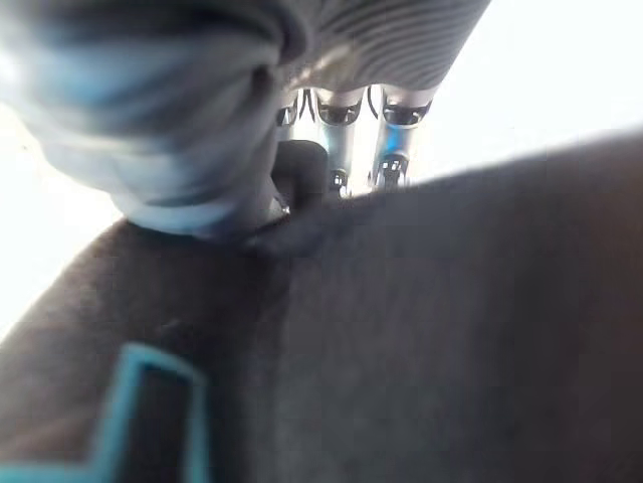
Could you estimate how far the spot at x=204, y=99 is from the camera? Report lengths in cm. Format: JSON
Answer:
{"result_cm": 6.8}
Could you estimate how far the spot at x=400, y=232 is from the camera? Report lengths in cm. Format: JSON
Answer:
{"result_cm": 7.9}
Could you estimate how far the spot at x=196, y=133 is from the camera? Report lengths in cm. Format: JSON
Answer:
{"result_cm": 7.7}
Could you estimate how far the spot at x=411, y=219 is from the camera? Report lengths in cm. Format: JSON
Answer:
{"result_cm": 7.9}
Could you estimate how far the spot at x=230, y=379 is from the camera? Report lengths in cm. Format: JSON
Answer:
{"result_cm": 7.5}
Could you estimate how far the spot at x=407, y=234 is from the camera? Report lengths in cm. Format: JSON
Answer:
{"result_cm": 7.8}
